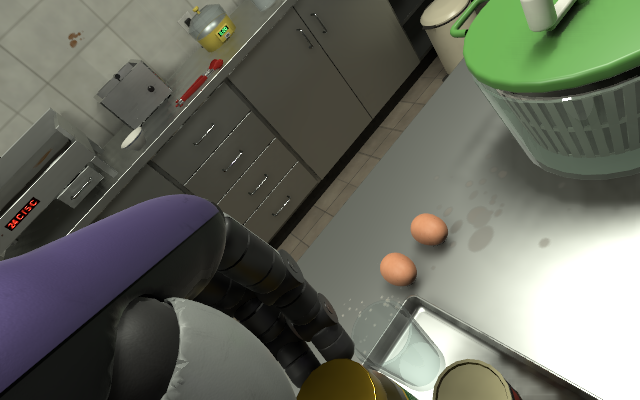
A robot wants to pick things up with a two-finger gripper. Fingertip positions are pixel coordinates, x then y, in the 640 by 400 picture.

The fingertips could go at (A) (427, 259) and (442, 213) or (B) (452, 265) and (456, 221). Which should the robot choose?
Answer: A

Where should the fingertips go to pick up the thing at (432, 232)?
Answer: [[427, 262], [440, 210]]

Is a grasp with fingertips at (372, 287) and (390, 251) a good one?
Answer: No

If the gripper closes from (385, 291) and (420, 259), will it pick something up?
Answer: Yes

